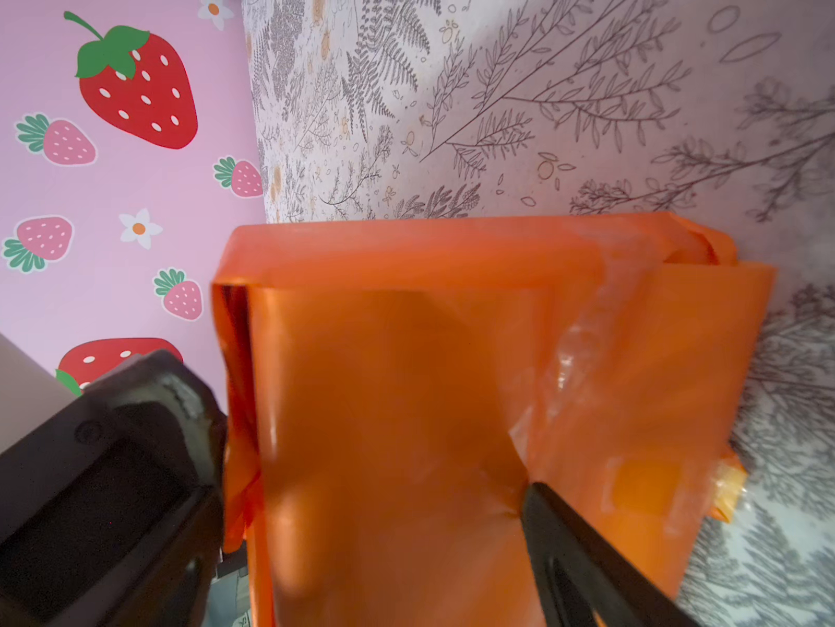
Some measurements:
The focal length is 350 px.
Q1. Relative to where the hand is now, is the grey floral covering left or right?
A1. right

